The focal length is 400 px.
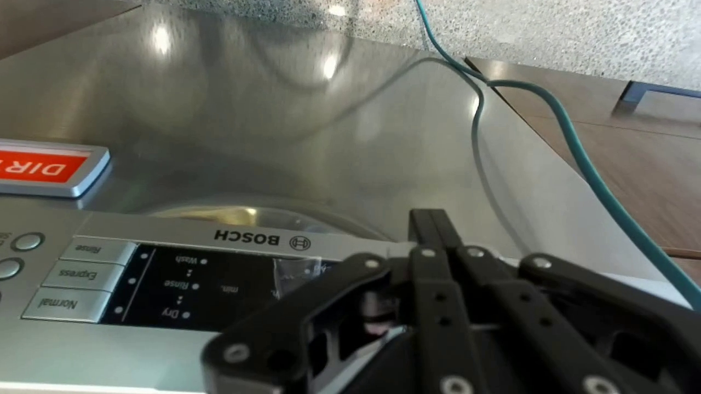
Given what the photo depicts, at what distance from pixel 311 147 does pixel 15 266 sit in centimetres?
23.1

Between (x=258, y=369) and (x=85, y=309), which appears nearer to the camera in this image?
(x=258, y=369)

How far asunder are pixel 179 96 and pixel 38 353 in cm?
30.9

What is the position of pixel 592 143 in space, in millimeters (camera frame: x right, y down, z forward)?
(300, -70, 502)

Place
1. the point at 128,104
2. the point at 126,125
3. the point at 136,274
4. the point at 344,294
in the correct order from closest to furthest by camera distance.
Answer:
1. the point at 344,294
2. the point at 136,274
3. the point at 126,125
4. the point at 128,104

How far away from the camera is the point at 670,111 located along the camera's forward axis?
2.268 feet

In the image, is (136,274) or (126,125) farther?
(126,125)

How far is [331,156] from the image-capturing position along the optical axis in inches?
14.18

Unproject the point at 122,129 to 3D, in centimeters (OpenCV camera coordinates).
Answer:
(-19.0, -5.8, 33.3)

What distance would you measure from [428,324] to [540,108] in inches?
23.10

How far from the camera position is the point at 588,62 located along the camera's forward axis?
883 millimetres

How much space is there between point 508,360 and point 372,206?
0.221m

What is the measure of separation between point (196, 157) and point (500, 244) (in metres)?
0.241

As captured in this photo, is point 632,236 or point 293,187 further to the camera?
point 293,187

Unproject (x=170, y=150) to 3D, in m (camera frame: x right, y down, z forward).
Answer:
(-0.144, -0.038, 0.318)

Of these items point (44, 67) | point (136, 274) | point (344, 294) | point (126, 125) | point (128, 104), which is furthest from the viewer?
point (44, 67)

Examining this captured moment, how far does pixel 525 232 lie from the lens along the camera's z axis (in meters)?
0.308

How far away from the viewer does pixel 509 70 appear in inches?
30.02

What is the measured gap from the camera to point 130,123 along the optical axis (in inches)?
13.48

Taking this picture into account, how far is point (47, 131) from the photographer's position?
30.9 centimetres

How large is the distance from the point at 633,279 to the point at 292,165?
0.257m

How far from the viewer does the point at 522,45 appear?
2.811 ft

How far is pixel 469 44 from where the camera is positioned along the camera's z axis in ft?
2.789
